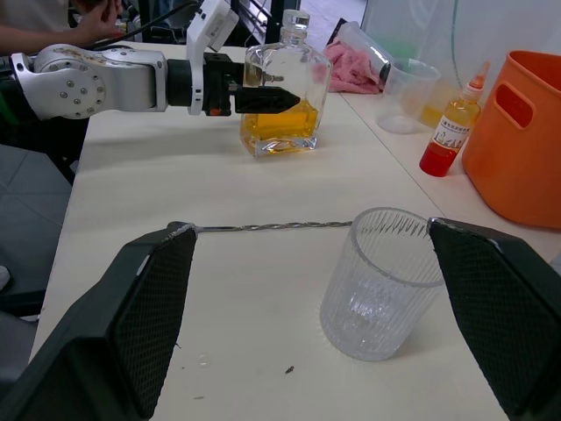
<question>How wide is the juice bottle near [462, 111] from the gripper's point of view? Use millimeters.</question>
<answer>Approx. 37 millimeters</answer>
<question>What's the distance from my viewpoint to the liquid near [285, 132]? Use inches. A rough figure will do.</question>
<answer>Approx. 17 inches</answer>
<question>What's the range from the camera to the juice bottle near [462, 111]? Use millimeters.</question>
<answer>Approx. 404 millimeters</answer>
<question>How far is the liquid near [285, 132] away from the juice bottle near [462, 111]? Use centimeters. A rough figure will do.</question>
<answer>Approx. 21 centimeters</answer>
